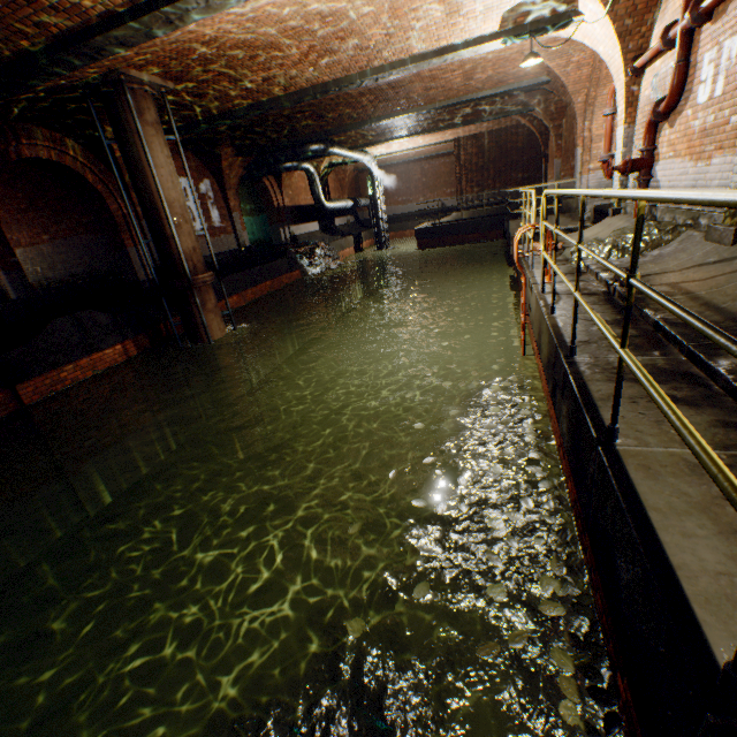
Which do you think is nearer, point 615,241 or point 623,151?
point 615,241

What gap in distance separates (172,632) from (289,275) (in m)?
14.0

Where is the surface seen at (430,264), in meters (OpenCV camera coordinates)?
(3.76, -6.37, 22.52)

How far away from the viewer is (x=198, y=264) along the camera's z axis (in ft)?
31.1

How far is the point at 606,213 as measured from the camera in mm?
8789

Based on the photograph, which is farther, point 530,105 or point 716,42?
point 530,105

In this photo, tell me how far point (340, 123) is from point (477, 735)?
653 inches

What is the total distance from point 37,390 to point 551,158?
23043mm

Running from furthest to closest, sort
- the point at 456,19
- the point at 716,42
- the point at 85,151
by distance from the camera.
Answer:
the point at 85,151, the point at 456,19, the point at 716,42

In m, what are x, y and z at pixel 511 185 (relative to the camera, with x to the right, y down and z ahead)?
(8.36, -10.65, 21.50)

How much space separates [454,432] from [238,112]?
35.5 ft

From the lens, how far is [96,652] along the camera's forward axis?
6637 millimetres

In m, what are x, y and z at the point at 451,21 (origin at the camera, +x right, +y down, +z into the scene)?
(1.67, -6.95, 7.38)

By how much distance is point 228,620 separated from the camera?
7.12 meters

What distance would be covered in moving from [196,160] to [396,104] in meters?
8.36

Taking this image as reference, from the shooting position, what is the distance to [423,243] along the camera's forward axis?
22125 mm

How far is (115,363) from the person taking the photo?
30.8 feet

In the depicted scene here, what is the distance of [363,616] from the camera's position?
6.66 meters

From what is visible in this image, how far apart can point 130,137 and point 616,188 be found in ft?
36.0

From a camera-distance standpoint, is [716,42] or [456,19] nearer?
[716,42]

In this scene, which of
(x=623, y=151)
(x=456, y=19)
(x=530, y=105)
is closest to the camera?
(x=456, y=19)

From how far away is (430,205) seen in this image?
32344 millimetres

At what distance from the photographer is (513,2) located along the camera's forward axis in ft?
23.1
